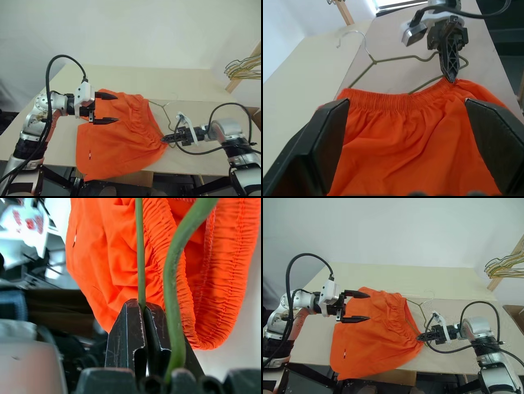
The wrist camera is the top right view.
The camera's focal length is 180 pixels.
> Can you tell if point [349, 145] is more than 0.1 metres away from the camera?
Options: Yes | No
Yes
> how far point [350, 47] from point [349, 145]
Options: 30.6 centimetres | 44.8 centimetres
44.8 centimetres
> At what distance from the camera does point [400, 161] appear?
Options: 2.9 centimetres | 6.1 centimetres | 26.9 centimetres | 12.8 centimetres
26.9 centimetres
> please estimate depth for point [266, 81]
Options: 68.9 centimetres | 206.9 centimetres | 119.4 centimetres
68.9 centimetres
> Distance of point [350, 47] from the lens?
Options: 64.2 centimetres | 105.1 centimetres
64.2 centimetres
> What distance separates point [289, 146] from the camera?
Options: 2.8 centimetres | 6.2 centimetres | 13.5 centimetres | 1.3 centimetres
6.2 centimetres
